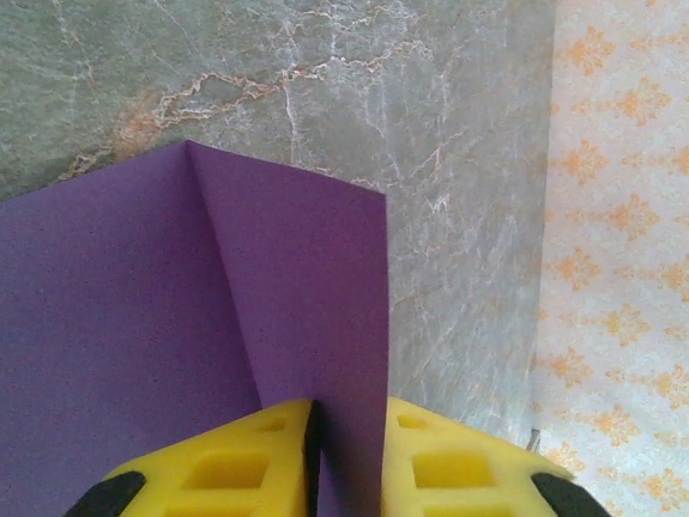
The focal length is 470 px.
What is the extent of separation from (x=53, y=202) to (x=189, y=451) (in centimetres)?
6.2

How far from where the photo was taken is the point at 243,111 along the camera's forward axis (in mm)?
145

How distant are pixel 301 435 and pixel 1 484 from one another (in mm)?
70

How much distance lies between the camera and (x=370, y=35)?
8.03 inches

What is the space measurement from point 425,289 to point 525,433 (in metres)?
0.420

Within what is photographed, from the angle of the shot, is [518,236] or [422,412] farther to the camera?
[518,236]

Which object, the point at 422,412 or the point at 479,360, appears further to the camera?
the point at 479,360

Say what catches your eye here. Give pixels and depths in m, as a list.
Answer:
- sheet (108, 344): 0.111 m

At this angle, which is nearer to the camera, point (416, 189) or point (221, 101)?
point (221, 101)

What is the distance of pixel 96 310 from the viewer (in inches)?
4.24

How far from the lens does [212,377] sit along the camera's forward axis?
13.6 centimetres

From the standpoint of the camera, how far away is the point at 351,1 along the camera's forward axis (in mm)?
189

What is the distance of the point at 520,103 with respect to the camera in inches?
17.29

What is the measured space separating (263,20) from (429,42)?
136 mm

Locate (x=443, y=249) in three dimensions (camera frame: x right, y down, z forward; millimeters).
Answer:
(63, -6, 301)

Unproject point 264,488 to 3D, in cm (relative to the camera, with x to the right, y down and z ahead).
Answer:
(-1.0, 3.0, 6.2)

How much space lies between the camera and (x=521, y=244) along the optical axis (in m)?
0.490

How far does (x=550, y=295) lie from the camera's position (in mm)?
648
